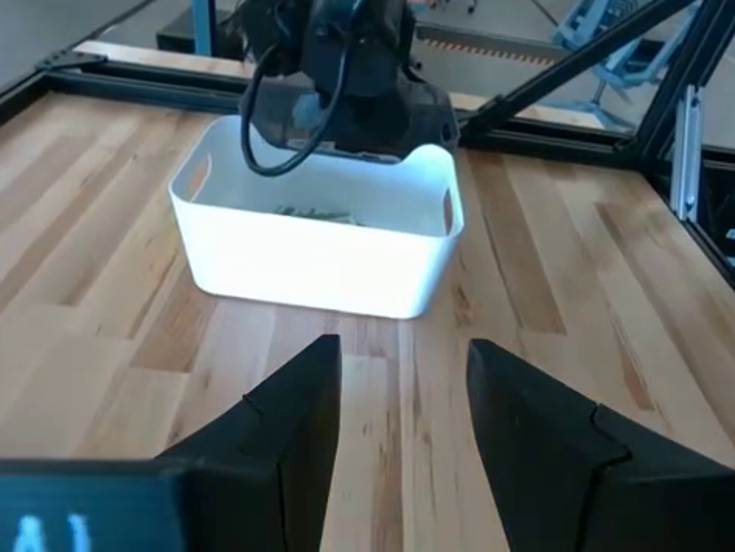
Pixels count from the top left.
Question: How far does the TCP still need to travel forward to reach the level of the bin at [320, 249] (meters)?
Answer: about 0.210 m

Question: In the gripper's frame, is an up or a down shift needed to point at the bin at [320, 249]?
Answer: down

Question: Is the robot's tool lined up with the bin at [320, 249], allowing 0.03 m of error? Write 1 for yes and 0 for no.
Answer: 0

